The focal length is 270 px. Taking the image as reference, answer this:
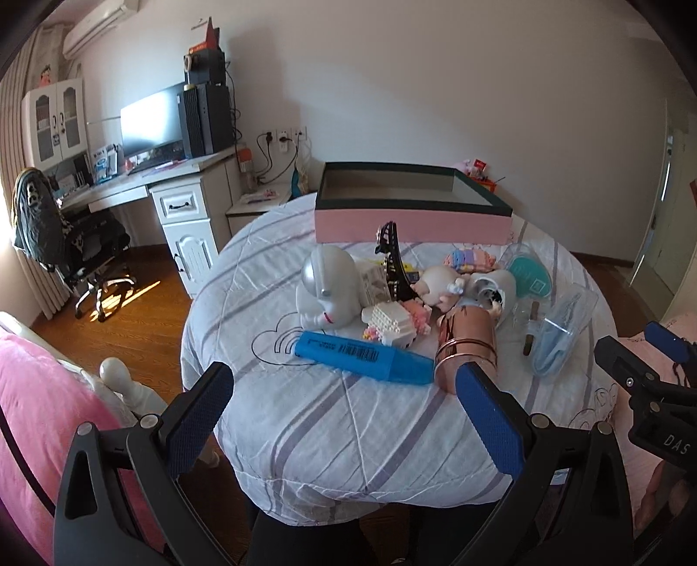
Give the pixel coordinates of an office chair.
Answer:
(82, 243)

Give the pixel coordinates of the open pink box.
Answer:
(412, 217)

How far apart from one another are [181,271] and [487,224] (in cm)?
140.1

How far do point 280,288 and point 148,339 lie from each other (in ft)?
4.261

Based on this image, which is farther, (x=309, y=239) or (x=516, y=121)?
(x=516, y=121)

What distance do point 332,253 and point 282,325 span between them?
7.8 centimetres

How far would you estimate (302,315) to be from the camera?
8.81 inches

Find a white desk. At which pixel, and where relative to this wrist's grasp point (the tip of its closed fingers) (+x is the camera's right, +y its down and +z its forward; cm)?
[144,186], offset (-92.2, -49.8, 80.7)

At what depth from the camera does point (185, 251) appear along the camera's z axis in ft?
3.840

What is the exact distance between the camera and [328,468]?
0.140m

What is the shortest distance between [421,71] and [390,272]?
1499mm

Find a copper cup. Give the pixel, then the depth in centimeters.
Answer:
(468, 343), 16.0 centimeters

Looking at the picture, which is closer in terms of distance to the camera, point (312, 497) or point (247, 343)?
point (312, 497)

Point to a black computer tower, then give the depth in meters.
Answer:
(209, 119), 0.971 meters

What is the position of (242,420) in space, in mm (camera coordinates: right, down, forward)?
(-71, 96, 165)

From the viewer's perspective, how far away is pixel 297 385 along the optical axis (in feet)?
0.592

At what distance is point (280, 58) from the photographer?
1.042 metres

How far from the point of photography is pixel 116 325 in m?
1.175

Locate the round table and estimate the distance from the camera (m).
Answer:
(348, 435), 0.151 m

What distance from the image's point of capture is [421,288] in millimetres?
222

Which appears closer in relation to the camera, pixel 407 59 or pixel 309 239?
pixel 309 239

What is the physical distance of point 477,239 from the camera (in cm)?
34.6

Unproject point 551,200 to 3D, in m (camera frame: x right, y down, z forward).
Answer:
(1.532, -0.628, 1.443)
